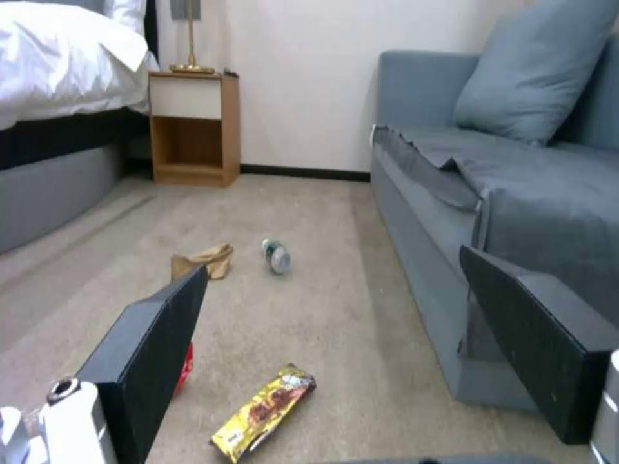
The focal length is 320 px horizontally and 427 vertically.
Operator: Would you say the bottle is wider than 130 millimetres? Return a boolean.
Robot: False
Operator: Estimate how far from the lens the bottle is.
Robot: 910 millimetres.
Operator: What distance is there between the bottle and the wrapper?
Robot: 427 millimetres.
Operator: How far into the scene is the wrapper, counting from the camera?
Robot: 519 millimetres.
